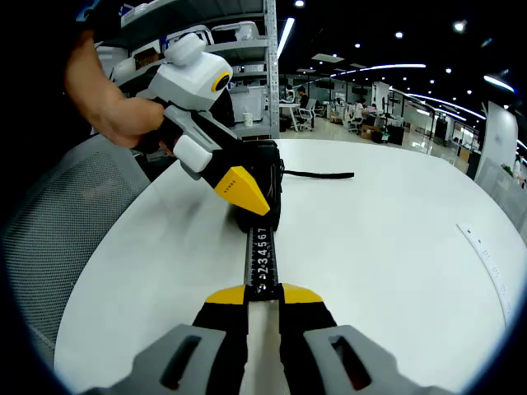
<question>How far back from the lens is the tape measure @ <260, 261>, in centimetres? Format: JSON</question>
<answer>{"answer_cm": 14.0}</answer>
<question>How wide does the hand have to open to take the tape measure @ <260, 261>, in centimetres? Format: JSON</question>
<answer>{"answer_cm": 2.5}</answer>
